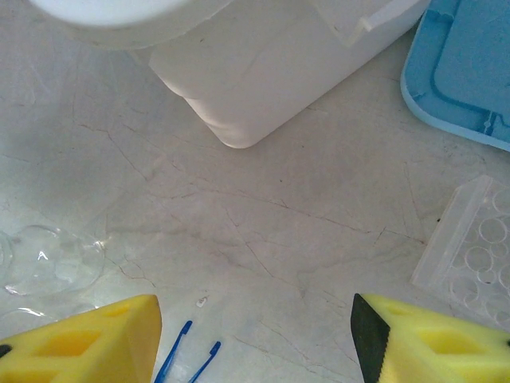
Down or up in the image: which way moves the gripper toward the blue lid at (469, 72)?
=> up
Which direction, right or left, would a robot push the blue lid at (469, 72) to get it to the tub at (263, 64)?
=> left
Toward the blue lid at (469, 72): does the tub at (263, 64) go closer to the camera or farther from the camera?
=> farther
Considering only up and down in the image, which one takes the gripper away from the tub at (263, 64)?
=> down
